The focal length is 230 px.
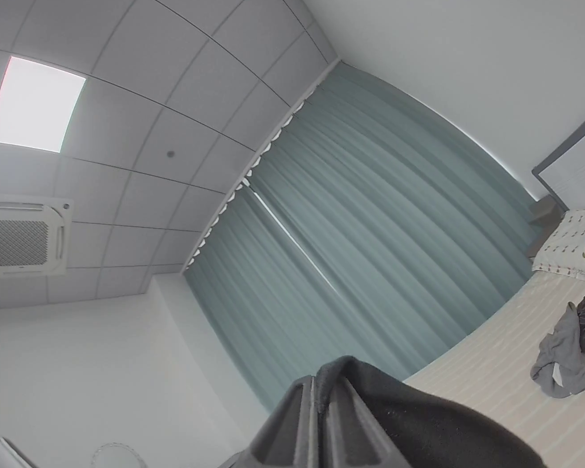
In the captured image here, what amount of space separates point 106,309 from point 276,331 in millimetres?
2154

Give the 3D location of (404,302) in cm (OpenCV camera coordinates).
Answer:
(88.2, 53.1, 164.0)

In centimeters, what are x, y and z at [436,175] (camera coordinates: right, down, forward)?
(111.5, -48.6, 159.3)

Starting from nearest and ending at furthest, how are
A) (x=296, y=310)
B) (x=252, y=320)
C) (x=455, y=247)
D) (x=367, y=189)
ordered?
(x=455, y=247) < (x=367, y=189) < (x=296, y=310) < (x=252, y=320)

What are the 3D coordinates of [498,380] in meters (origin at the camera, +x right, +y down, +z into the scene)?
(0.778, 0.543, 0.562)

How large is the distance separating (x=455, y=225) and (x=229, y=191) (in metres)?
2.327

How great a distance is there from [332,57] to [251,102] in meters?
0.973

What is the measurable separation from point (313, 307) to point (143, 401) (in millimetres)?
2072

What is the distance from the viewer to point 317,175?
7.026ft

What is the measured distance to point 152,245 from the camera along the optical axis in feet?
8.056

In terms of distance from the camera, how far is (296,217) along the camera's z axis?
222.1cm

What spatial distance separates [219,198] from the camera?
265.9 centimetres

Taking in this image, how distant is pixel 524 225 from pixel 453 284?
0.717 metres

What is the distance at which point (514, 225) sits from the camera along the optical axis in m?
1.249

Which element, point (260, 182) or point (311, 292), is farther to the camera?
point (260, 182)

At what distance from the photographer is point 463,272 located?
1426mm

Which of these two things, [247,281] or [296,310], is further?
[247,281]

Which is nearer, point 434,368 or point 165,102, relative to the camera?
point 434,368

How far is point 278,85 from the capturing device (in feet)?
6.602

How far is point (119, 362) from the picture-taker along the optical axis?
77.61 inches

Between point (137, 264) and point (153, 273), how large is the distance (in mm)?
320

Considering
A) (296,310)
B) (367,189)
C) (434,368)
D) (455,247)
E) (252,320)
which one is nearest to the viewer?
(434,368)

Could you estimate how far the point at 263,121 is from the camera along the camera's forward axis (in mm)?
2245
